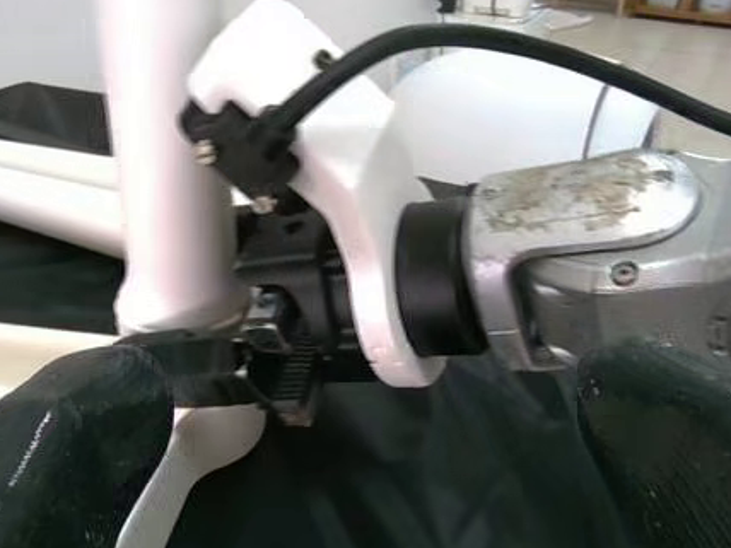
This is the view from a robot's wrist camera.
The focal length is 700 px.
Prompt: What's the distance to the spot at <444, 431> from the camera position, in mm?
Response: Approx. 262 mm

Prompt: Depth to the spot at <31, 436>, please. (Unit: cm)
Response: Approx. 6.4 cm

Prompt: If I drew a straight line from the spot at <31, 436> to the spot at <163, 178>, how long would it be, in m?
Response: Approx. 0.144 m

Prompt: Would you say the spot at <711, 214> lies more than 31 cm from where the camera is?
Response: No

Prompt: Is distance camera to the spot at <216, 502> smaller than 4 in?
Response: No

